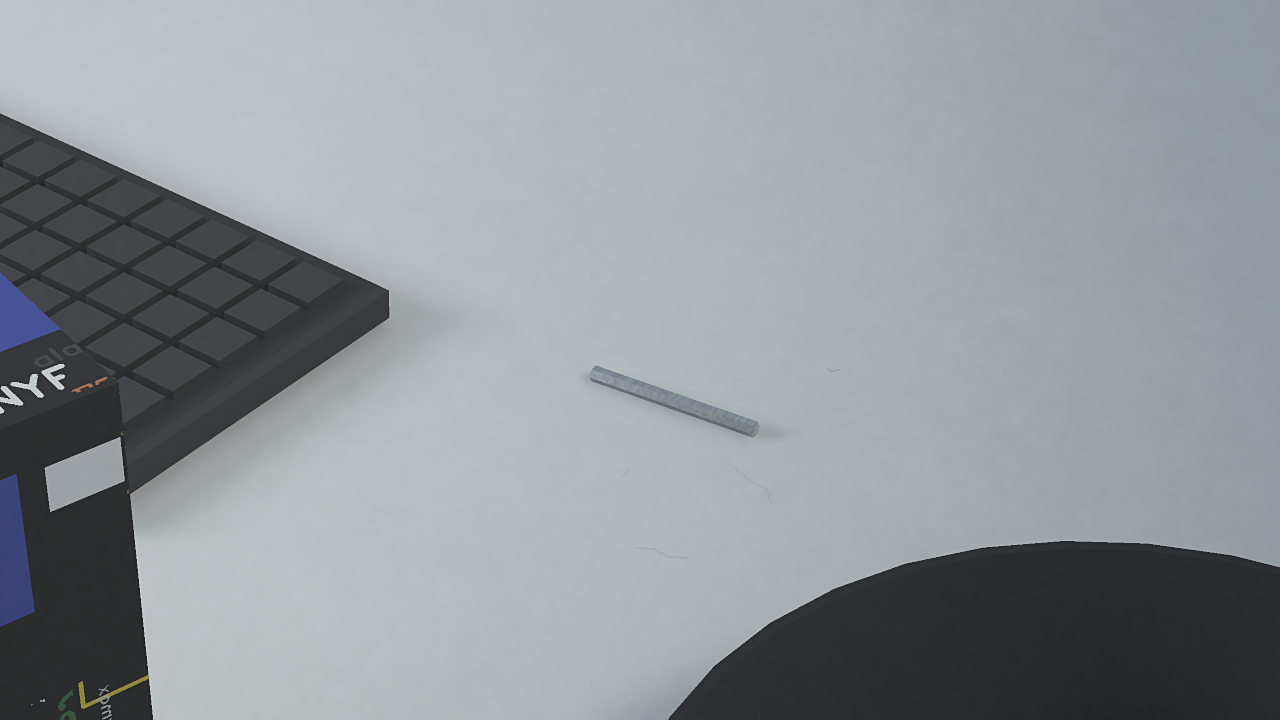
(1) What's the distance to pixel (21,260) from the camera position?
1. 2584 mm
2. 465 mm
3. 1459 mm
4. 824 mm
Solution: 4
(2) I'd like the distance from the camera to pixel (238,641).
1. 234 mm
2. 339 mm
3. 711 mm
4. 491 mm
Solution: 3
(3) how far apart pixel (238,641) and pixel (1213,697)
1. 250 mm
2. 446 mm
Solution: 1
(4) If you measured from the camera, would pixel (442,61) or pixel (886,634) be closer?
1. pixel (886,634)
2. pixel (442,61)
Solution: 1
(5) Camera-to-pixel (1213,697) range?
1. 680 mm
2. 451 mm
Solution: 1
(6) distance camera pixel (39,170)
1. 1339 mm
2. 866 mm
3. 3201 mm
4. 2070 mm
Solution: 2
(7) Give me the depth of pixel (443,546).
1. 745 mm
2. 3023 mm
3. 370 mm
4. 1501 mm
Solution: 1
(8) need distance pixel (39,170) to pixel (21,260)
1. 32 mm
2. 52 mm
Solution: 2
